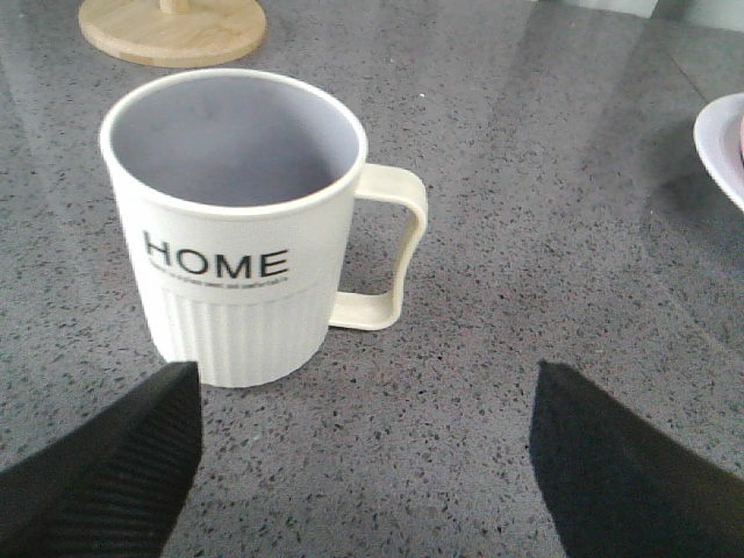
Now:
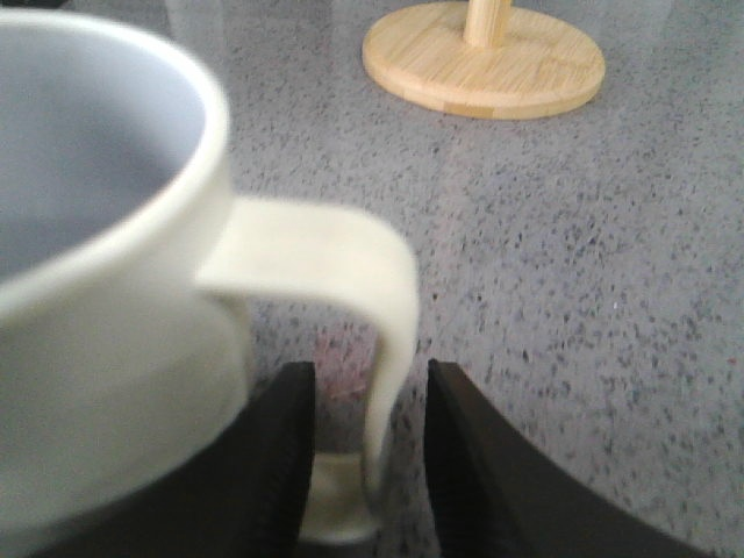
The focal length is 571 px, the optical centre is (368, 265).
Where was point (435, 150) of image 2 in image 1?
[96, 85]
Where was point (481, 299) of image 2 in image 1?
[65, 174]
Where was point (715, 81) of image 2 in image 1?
[345, 50]
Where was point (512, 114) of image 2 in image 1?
[168, 63]
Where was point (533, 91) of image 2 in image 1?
[184, 48]
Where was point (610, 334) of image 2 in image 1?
hidden
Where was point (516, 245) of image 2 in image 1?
hidden
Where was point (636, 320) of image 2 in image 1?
hidden
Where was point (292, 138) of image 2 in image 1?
out of view
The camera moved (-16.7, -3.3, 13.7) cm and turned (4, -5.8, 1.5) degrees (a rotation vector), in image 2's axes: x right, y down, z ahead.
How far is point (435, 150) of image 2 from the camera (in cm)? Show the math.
In image 1: (96, 85)
Lens distortion: small
With the camera's turn undone = (96, 85) rotated by (-4, 5.8, -1.5) degrees = (164, 140)
Shift in x = 164 - 435 = -271 px
Pixels from centre = 164 - 368 = -204 px
Depth = (focal length * move right - pixels from centre * move ahead) / shift = (571 * (-16.7) - (-204) * 13.7) / (-271) = (-9535.7 - (-2794.8)) / (-271) = -6740.9 / (-271) = 24.9 cm
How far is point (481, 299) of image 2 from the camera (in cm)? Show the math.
In image 1: (65, 174)
Lens distortion: small
With the camera's turn undone = (65, 174) rotated by (-4, 5.8, -1.5) degrees = (136, 225)
Shift in x = 136 - 481 = -345 px
Pixels from centre = 136 - 368 = -232 px
Depth = (focal length * move right - pixels from centre * move ahead) / shift = (571 * (-16.7) - (-232) * 13.7) / (-345) = (-9535.7 - (-3178.4)) / (-345) = -6357.3 / (-345) = 18.4 cm
